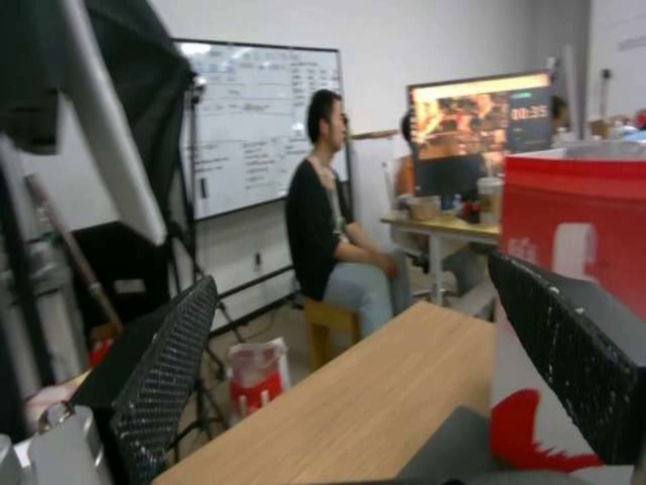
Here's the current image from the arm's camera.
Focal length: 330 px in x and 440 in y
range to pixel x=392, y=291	1729 millimeters
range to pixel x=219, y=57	2246 millimeters
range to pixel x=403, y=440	473 millimeters
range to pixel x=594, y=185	293 millimeters
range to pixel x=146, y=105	1000 millimeters
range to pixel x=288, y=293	2876 millimeters
